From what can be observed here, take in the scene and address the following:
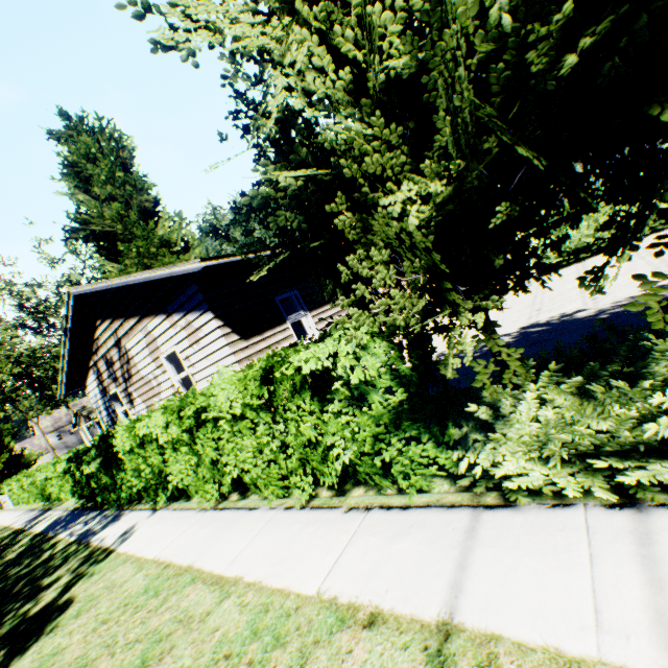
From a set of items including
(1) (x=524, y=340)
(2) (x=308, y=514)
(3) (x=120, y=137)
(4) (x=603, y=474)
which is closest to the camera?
(4) (x=603, y=474)

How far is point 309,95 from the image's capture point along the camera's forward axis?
10.3 feet

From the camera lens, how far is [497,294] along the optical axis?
2689mm

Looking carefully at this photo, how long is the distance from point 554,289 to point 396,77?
33.3 feet

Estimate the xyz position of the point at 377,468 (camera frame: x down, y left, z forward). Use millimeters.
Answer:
(1575, -509, 3922)

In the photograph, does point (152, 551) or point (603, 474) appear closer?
point (603, 474)

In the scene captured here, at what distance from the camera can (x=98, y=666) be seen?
144 inches

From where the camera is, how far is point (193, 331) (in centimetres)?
837

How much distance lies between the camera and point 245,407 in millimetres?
5258

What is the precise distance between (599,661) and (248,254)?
7487 millimetres

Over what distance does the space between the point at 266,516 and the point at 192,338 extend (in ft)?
16.4

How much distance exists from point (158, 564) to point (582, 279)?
677cm

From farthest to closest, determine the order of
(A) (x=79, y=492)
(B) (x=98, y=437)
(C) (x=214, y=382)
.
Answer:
(A) (x=79, y=492), (B) (x=98, y=437), (C) (x=214, y=382)

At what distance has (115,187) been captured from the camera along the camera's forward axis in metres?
18.8

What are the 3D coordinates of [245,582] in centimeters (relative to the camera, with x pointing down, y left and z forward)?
(285, 101, 382)

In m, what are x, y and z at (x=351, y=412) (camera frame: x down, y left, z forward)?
(0.95, -0.21, 4.05)

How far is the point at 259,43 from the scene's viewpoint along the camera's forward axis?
2889mm

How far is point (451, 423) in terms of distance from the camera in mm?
3830

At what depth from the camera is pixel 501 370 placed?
3494 millimetres

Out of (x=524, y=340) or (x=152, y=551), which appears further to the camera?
(x=524, y=340)

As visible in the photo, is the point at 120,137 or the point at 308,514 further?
the point at 120,137

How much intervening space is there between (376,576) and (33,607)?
7035 mm

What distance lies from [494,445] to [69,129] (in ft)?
90.0
